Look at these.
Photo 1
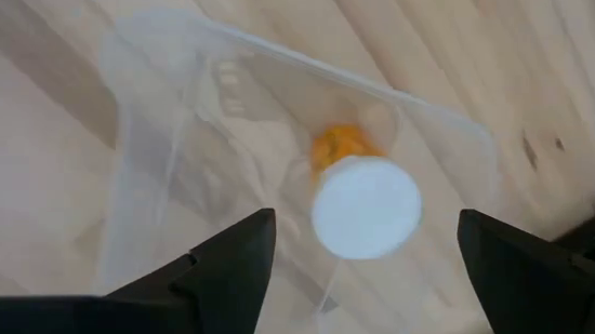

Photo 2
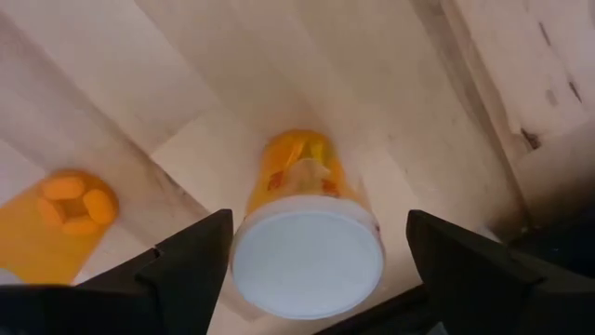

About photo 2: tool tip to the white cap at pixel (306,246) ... 0.9 inches.
